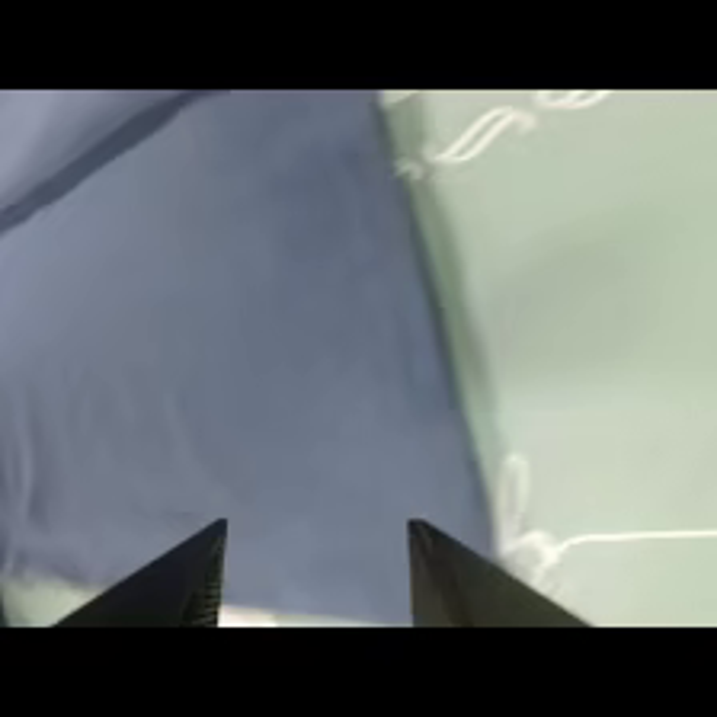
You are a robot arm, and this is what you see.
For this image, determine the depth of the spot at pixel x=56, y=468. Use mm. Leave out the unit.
420
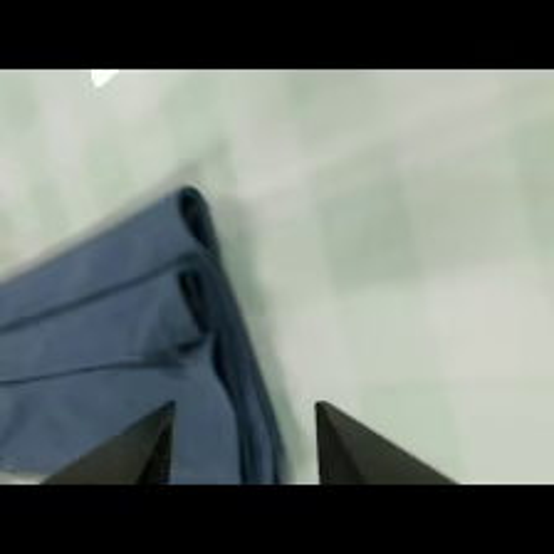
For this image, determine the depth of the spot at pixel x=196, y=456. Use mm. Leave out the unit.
326
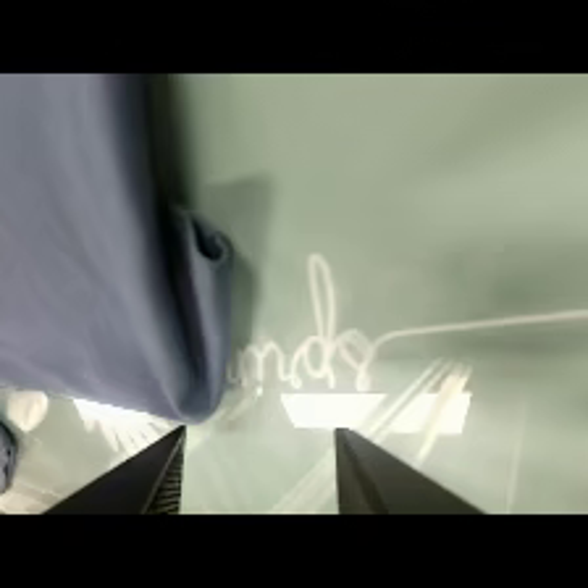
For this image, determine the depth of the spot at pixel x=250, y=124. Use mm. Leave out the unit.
169
